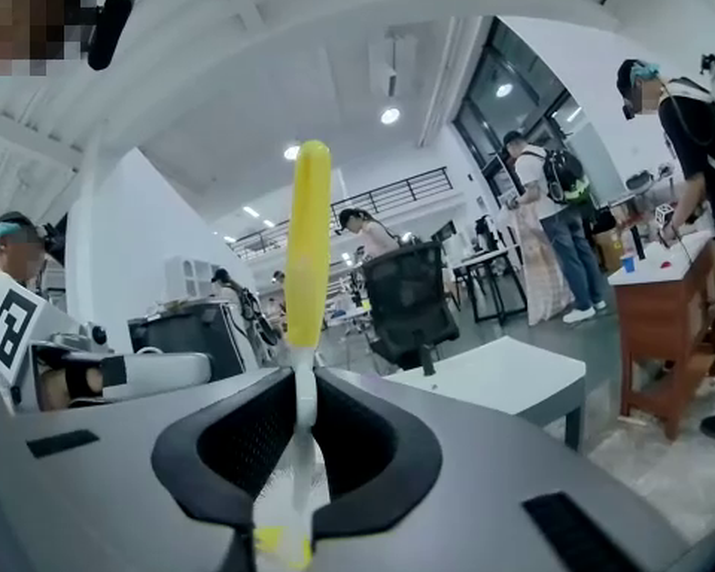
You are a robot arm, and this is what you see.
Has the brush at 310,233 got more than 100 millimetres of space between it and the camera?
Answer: no
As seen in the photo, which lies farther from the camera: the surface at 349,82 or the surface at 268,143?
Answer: surface at 268,143
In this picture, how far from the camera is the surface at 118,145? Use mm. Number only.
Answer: 889
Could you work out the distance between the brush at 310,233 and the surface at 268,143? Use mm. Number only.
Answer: 6846
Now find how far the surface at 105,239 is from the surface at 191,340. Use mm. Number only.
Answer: 913
